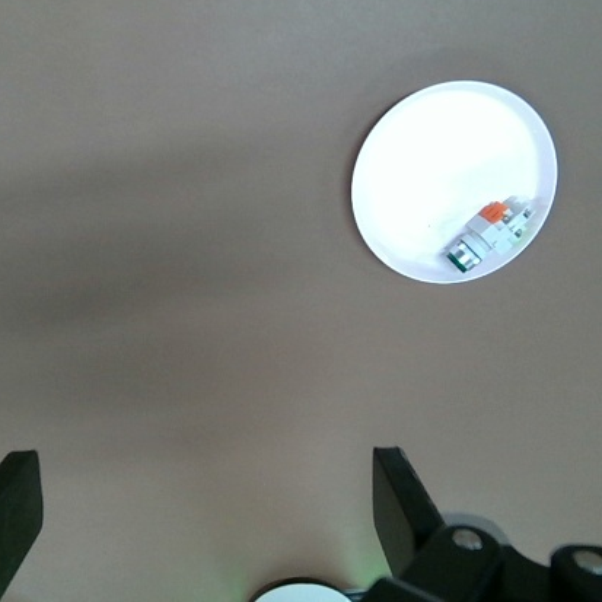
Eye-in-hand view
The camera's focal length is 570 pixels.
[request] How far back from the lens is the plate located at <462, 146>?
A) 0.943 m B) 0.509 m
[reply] B
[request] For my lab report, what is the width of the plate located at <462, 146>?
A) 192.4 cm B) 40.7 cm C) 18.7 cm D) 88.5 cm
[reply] C
